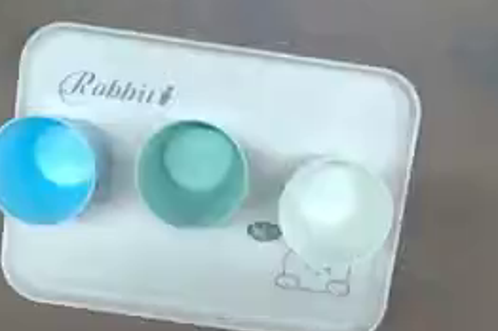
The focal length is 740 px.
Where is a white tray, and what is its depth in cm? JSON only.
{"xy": [291, 109], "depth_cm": 57.0}
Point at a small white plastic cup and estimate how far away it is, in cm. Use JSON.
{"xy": [335, 206], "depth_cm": 58.0}
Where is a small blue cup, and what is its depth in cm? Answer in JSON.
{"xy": [42, 166], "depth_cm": 54.0}
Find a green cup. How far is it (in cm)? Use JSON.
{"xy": [191, 166], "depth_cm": 55.3}
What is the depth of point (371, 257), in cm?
58.7
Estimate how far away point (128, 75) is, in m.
0.566
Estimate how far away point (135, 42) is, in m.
0.562
